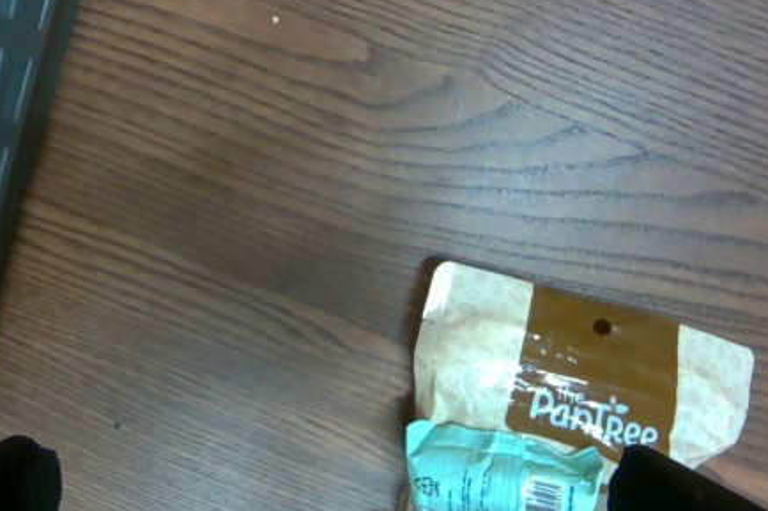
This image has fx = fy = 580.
Prompt: Poking the black-and-white barcode so it moves toward the image's vertical centre line: left or right side?
Response: right

Prompt: Which side edge of the image, left or right, would the black-and-white barcode reach first if pushed sideways along the shortest route out?
Response: right

Prompt: Looking through the wrist camera, on which side of the gripper would you not find the green packet at pixel 503,494: right or left?
Response: left

